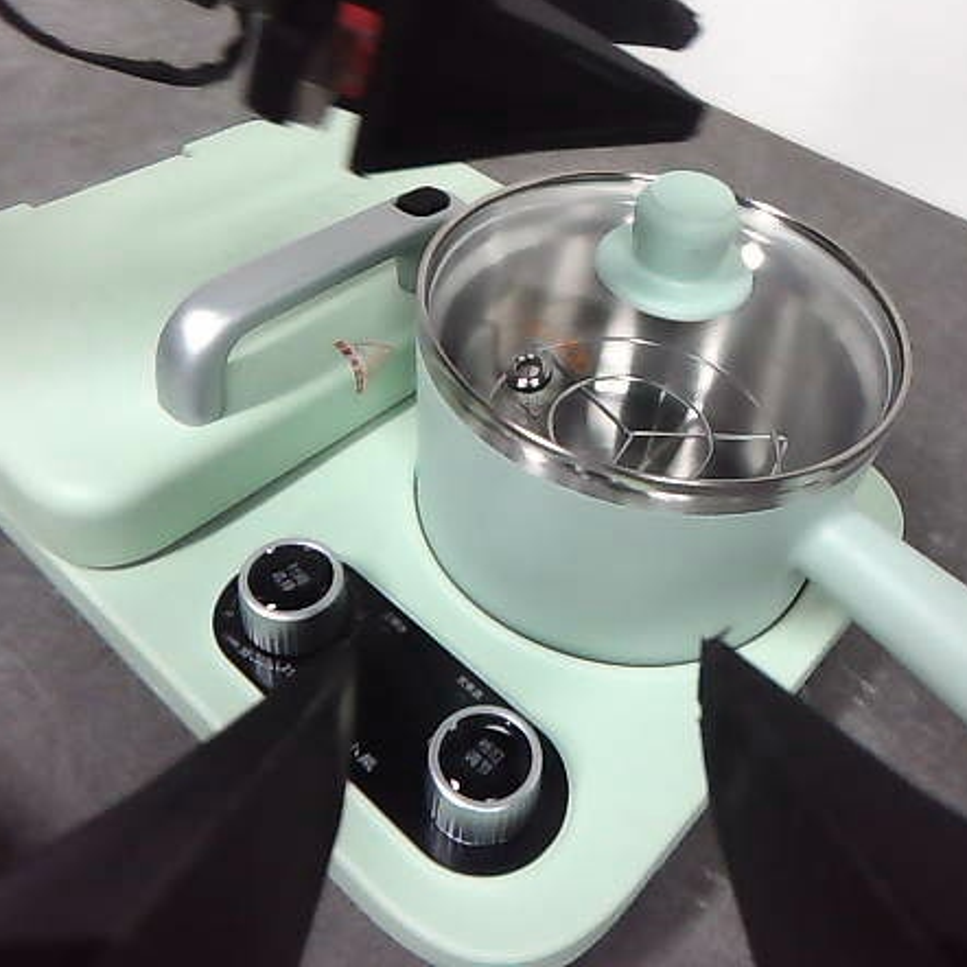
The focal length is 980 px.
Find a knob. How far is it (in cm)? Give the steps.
Pixel: (486, 749)
Edges: (429, 775), (539, 775)
Apparent size = 539 - 429 = 110 px
Real size: about 3.0 cm
Depth = focal length * real size / apparent size = 980 * 3.0 / 110 = 26.7 cm
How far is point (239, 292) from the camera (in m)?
0.327
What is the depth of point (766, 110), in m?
0.703
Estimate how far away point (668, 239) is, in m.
0.280
